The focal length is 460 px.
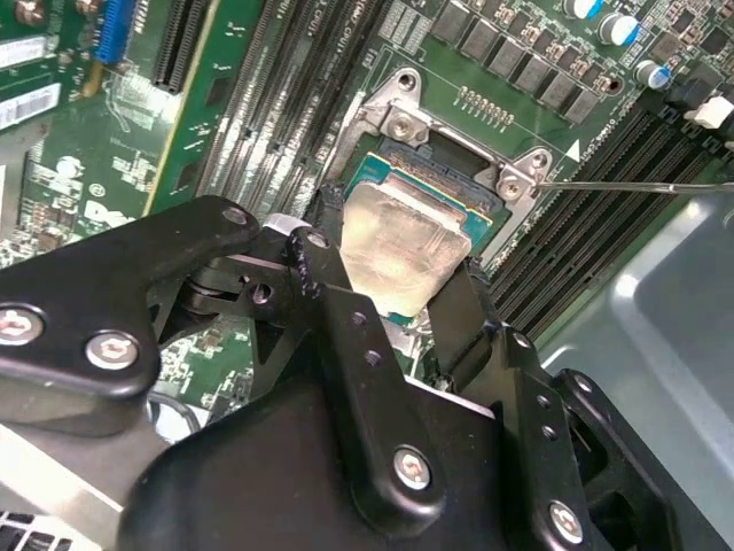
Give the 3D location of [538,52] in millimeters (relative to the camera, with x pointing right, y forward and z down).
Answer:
(55, 143, -70)

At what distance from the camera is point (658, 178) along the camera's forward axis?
166mm

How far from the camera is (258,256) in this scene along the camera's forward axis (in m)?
0.106

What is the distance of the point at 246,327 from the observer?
0.681ft

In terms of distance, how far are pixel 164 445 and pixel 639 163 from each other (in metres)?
0.174

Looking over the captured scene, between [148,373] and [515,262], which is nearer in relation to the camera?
[148,373]

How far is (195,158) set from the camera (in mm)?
148

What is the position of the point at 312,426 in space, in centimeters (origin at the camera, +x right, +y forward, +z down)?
(-0.8, 6.8, 2.3)

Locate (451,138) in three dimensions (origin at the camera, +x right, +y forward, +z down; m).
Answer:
(0.029, 0.154, -0.046)

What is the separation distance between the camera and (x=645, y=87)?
0.150 meters

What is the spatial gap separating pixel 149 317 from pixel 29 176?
139mm

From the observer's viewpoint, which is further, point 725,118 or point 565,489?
point 725,118

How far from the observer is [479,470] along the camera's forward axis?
0.253 ft

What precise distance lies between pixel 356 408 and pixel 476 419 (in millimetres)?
33

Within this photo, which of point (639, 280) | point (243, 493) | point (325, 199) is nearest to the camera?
point (243, 493)

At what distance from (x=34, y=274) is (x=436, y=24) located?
4.86 inches

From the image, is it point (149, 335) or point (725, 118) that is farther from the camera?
point (725, 118)

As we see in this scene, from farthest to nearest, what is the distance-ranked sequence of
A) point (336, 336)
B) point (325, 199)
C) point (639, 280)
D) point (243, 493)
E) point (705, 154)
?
point (639, 280) → point (705, 154) → point (325, 199) → point (336, 336) → point (243, 493)

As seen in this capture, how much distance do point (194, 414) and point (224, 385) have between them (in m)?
0.019

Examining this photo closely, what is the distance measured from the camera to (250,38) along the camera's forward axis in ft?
0.450

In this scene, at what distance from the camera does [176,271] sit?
8.3 cm

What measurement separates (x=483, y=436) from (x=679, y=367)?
11.2 cm

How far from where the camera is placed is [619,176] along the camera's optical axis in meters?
0.165
